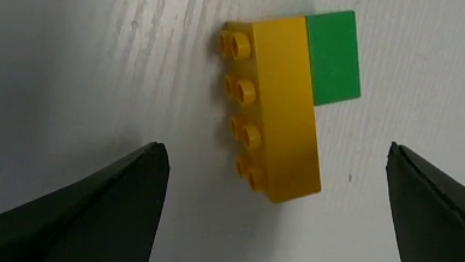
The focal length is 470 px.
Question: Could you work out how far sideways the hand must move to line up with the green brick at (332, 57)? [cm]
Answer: 1.9cm right.

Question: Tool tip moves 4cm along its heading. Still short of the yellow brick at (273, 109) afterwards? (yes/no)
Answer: No.

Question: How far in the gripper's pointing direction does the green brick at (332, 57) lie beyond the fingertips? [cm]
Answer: 3.4cm.

